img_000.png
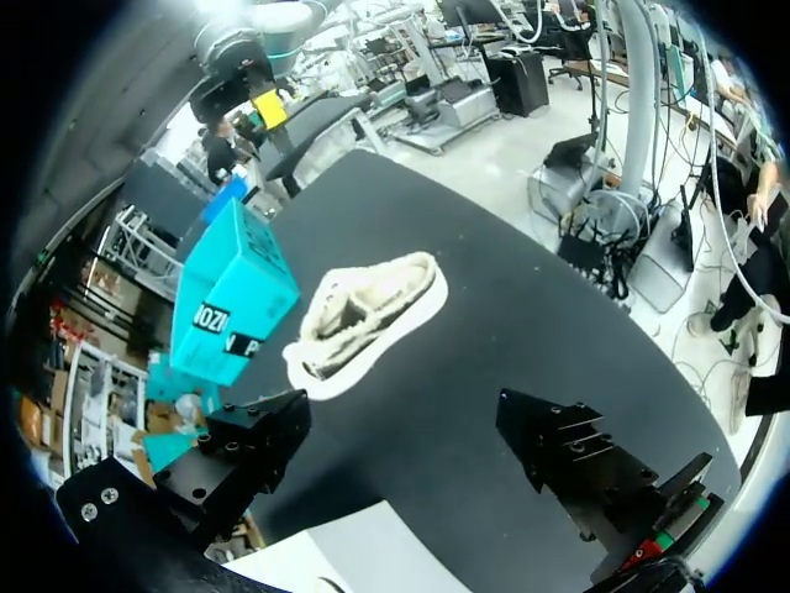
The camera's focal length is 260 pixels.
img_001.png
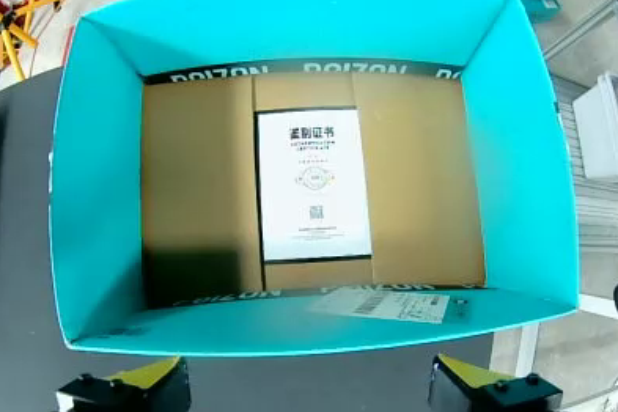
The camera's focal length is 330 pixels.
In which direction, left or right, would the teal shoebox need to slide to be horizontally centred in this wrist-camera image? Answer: Right.
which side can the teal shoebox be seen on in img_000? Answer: Left.
